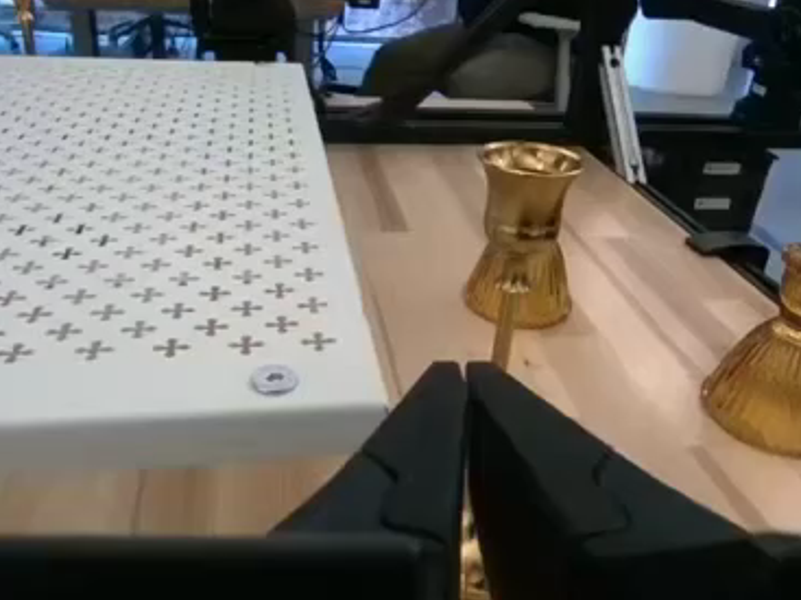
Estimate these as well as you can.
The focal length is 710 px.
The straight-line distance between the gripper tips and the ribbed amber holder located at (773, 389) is 331 millimeters.
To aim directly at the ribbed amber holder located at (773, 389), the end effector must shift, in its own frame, down.
